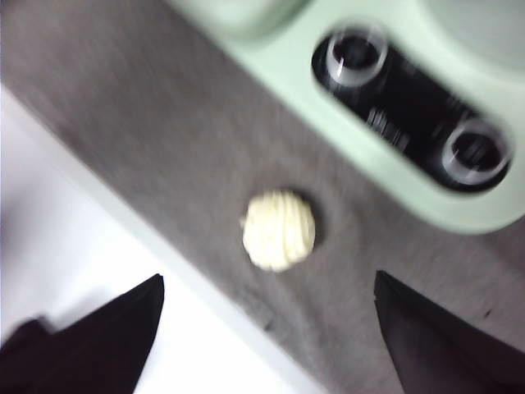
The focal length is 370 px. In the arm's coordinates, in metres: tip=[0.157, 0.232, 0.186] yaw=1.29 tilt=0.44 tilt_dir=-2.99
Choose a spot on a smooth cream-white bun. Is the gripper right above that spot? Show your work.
Smooth cream-white bun: pixel (280, 225)
Where the gripper would land: (306, 244)
Error right in the image ≈ -0.018 m
Error up in the image ≈ 0.013 m
Image right, in the arm's axes = (cos(yaw), sin(yaw)) = (cos(1.29), sin(1.29)) = (0.277, 0.961)
Image up, in the arm's axes = (-sin(yaw), cos(yaw)) = (-0.961, 0.277)
Move = error right · image right + error up · image up = -0.018 · (0.277, 0.961) + 0.013 · (-0.961, 0.277) = (-0.017, -0.014) m
New position = tip + move = (0.157, 0.232) + (-0.017, -0.014) = (0.140, 0.218) m
Length of the move = √((-0.017)² + (-0.014)²) = 0.022 m
Lined up (within 0.02 m)? 0.022 ≥ 0.02, so no
